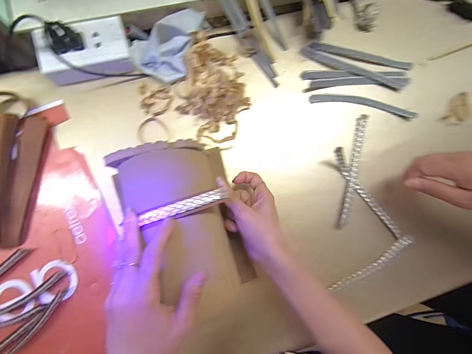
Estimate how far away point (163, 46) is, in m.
0.365
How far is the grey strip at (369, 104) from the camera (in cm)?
42.0
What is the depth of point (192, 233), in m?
0.253
